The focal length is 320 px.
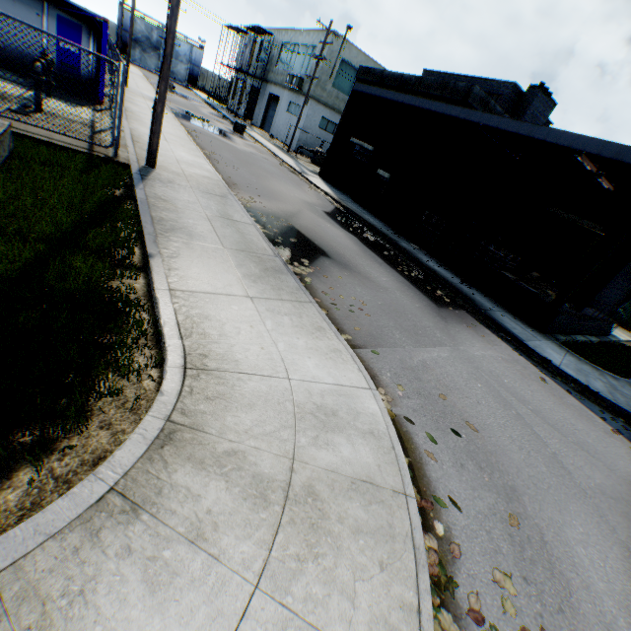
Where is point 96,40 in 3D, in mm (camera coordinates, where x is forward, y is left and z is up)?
(12602, 8762, 10967)

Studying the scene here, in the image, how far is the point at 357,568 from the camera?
269cm

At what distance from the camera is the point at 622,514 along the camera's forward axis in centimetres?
515

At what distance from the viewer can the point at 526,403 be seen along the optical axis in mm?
7047

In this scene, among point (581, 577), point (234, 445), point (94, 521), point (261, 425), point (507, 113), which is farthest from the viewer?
point (507, 113)

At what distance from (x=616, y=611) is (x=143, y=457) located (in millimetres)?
5452

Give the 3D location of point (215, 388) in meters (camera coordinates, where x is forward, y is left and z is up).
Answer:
(3.64, 1.15, -0.85)

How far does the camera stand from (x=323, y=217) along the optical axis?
14133 mm

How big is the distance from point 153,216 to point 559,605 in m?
8.65

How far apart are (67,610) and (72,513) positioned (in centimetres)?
57

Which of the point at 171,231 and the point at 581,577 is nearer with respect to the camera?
the point at 581,577

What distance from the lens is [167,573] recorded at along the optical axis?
7.14 feet

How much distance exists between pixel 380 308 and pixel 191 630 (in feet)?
22.8

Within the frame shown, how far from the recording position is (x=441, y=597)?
2963mm

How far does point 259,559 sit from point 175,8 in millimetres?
10953

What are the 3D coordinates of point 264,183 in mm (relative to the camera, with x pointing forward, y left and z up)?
(14883, 2395, 6209)

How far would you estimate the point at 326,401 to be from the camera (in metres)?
4.21

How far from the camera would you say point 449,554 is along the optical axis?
3.35m

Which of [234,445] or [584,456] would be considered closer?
[234,445]

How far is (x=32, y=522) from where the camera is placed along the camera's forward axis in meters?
2.11

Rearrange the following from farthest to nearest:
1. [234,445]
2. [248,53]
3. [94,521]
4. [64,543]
[248,53], [234,445], [94,521], [64,543]

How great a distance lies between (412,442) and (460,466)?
0.77 meters

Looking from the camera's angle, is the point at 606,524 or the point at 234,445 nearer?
the point at 234,445
